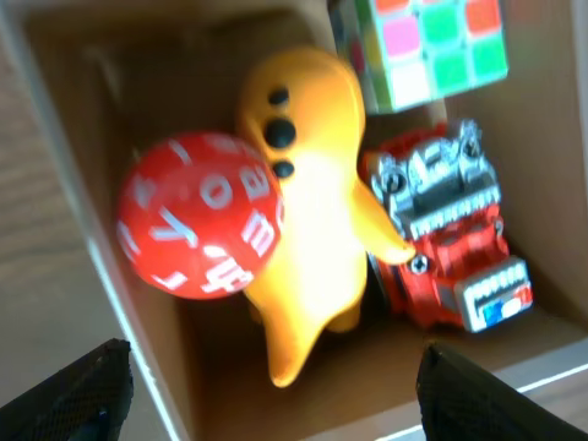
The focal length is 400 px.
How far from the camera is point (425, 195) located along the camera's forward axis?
18.0cm

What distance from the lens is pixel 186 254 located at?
128 millimetres

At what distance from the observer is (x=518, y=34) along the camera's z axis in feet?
0.557

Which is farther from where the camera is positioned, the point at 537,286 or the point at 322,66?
the point at 537,286

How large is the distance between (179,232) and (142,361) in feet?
0.159

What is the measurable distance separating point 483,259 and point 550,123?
62mm

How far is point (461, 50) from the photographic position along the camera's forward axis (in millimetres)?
173

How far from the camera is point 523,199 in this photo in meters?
0.196

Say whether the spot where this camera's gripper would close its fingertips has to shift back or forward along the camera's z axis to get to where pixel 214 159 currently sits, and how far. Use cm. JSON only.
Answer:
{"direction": "forward", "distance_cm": 3.7}

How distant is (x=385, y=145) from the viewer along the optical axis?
0.190m

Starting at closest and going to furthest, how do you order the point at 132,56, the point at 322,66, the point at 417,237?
the point at 322,66, the point at 417,237, the point at 132,56

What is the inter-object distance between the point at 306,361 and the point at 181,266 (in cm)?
11.0

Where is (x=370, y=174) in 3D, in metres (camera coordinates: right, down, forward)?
(0.034, -0.021, 0.182)

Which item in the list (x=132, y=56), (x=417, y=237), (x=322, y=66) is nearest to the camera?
(x=322, y=66)

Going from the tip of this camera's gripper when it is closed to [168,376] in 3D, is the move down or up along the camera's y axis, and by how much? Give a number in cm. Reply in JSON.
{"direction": "down", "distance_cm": 2.5}

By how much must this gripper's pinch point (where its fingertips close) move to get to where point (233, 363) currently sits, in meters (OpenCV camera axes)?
(-0.028, 0.048, 0.132)

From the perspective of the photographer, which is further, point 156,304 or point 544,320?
point 544,320

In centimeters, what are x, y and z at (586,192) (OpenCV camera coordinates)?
(11.4, -1.1, 16.2)

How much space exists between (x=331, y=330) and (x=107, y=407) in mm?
138

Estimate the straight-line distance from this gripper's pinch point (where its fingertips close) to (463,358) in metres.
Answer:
0.044

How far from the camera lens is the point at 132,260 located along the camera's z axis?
13.4 cm

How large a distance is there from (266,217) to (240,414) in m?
0.107

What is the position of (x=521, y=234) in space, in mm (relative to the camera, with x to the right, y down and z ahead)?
(113, 7, 205)

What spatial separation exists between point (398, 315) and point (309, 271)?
71 millimetres

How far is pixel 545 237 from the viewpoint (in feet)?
0.622

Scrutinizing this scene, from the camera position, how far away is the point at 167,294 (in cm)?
18.7

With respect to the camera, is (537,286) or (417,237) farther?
(537,286)
